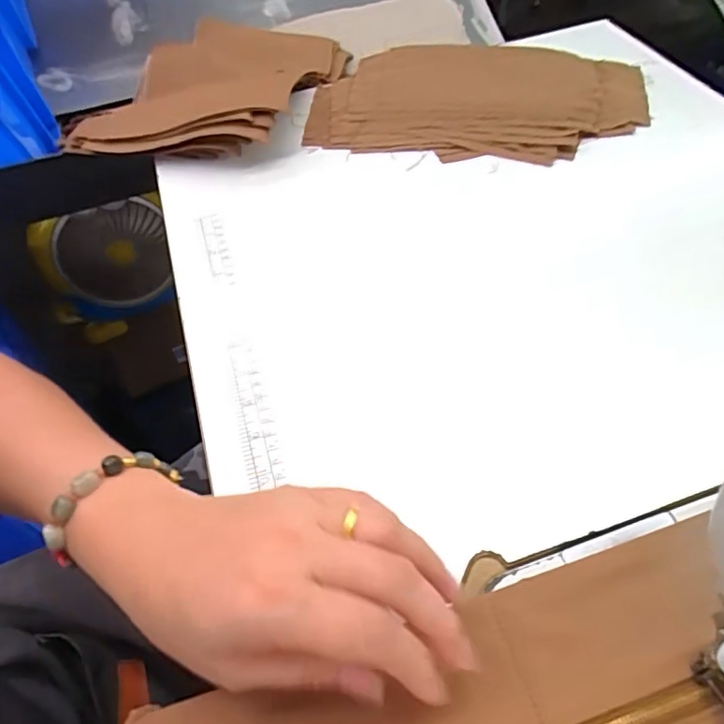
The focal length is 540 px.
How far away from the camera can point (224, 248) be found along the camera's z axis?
426mm

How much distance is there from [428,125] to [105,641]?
1.670 feet

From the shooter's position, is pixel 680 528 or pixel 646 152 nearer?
pixel 680 528

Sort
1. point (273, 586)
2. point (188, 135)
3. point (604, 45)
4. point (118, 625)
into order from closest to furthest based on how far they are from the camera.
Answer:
1. point (273, 586)
2. point (118, 625)
3. point (188, 135)
4. point (604, 45)

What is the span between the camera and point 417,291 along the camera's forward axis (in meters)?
0.567

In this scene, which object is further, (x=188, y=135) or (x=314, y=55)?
(x=314, y=55)

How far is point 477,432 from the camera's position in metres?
0.606

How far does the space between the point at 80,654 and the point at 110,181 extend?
44.8 cm

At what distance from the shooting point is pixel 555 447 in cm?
58.8

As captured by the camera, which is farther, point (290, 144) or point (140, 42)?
point (140, 42)

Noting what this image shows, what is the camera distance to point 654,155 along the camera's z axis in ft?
1.652

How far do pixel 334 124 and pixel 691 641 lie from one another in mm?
490

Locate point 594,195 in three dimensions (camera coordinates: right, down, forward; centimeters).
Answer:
(21.7, -15.6, 50.1)

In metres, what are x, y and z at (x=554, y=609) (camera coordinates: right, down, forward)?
(0.093, 0.120, 0.259)

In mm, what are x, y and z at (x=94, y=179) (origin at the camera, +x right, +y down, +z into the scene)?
(-284, -194, 570)

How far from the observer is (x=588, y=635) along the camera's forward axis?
0.825ft

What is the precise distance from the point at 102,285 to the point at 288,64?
0.436m

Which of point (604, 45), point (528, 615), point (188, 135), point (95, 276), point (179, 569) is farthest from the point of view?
point (95, 276)

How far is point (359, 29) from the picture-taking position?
0.761 m

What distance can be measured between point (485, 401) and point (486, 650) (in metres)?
0.369

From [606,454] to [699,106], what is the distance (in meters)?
0.350

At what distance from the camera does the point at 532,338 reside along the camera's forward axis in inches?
22.48

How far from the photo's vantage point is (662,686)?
23.7 cm
